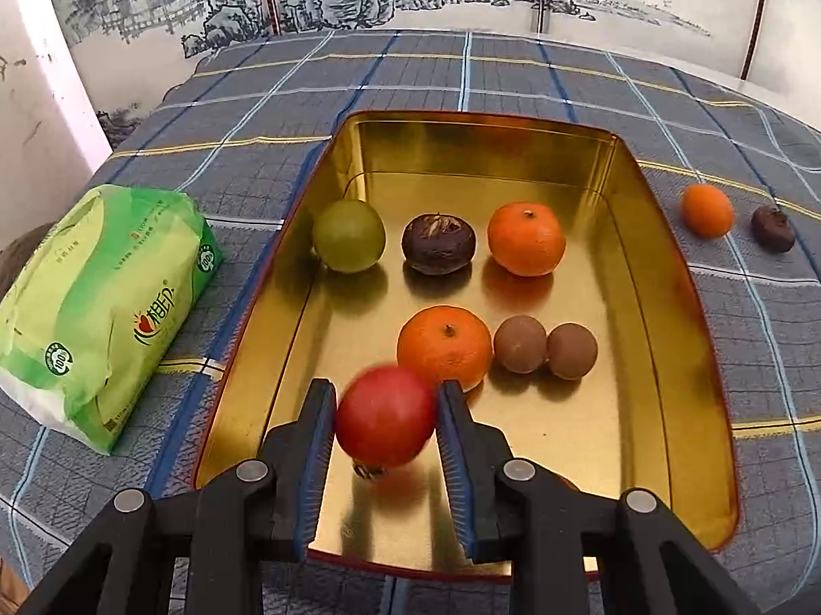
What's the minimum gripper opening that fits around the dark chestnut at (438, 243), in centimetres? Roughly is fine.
Probably around 4 centimetres.
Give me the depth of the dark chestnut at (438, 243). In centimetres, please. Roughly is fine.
About 20 centimetres.
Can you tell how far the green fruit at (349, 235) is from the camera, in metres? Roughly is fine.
That's 0.20 metres.
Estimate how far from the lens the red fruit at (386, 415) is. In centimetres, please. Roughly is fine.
It's about 10 centimetres away.
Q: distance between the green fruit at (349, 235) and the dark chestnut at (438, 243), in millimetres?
Roughly 44 millimetres.
